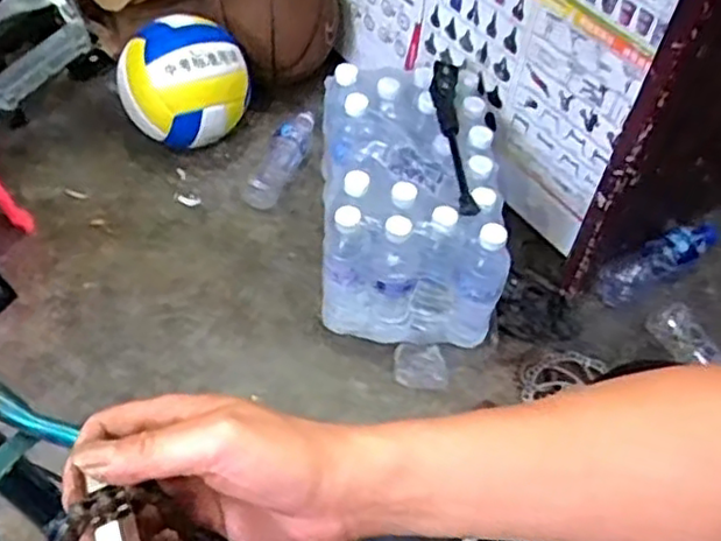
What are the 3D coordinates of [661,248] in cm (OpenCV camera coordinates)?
(45.7, -3.3, 117.0)

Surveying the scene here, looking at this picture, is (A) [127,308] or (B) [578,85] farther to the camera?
(A) [127,308]

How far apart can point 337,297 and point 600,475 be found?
0.675 m

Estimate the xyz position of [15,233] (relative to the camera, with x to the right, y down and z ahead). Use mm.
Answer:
(-520, -55, 1156)

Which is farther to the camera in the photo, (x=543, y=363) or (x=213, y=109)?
(x=213, y=109)

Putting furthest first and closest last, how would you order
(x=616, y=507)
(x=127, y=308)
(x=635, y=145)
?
(x=127, y=308), (x=635, y=145), (x=616, y=507)

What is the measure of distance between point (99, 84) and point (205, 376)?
2.186 ft

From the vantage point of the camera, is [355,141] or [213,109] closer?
[355,141]

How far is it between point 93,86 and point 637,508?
131.8 centimetres

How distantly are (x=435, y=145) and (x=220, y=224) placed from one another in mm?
367

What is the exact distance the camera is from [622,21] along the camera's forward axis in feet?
2.991

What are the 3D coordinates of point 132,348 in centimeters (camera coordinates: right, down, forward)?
(-32.4, 11.0, 108.8)

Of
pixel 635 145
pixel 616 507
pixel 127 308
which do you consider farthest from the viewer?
pixel 127 308

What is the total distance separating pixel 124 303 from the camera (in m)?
1.109

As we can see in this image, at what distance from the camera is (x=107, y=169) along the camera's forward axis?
1277 mm

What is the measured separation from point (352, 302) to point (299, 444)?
68.1 centimetres

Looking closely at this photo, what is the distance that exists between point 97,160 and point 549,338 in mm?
794

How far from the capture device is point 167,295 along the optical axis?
1120 mm

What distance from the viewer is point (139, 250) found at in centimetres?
114.7

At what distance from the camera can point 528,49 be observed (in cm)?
104.7

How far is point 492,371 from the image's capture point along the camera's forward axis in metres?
1.077

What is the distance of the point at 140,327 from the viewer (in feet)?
3.617

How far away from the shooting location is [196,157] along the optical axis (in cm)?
129.5
